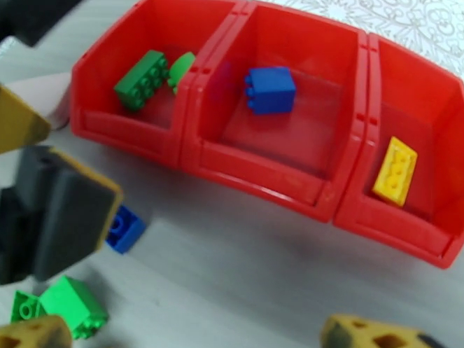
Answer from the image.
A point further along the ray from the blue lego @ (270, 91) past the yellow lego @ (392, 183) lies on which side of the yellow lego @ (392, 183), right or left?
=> right
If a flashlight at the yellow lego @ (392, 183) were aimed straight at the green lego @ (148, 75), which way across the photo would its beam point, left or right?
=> left
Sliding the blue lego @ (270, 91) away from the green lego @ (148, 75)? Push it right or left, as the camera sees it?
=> right
